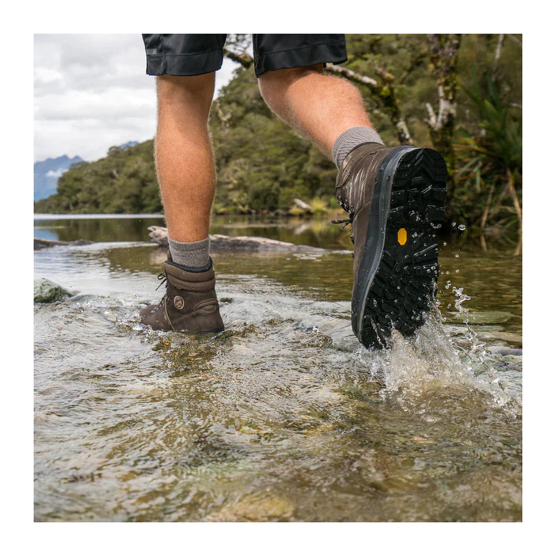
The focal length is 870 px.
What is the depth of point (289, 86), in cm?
159.0
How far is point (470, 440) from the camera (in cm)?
108.9
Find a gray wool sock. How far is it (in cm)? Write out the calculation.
Pixel: (353, 142)
Edges: (332, 154), (374, 130)
Size in pixels = sqrt((374 - 332)**2 + (154 - 130)**2) = 48 px
Real size ~ 8.0 cm
Distance = focal length * real size / size in pixels = 870 * 8.0 / 48 = 145.0 cm
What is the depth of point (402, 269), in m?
1.34
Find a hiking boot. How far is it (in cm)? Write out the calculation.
Pixel: (393, 236)
Edges: (387, 346), (395, 147)
Size in pixels = sqrt((395 - 387)**2 + (346 - 147)**2) = 199 px
Real size ~ 30.8 cm
Distance = focal length * real size / size in pixels = 870 * 30.8 / 199 = 134.7 cm
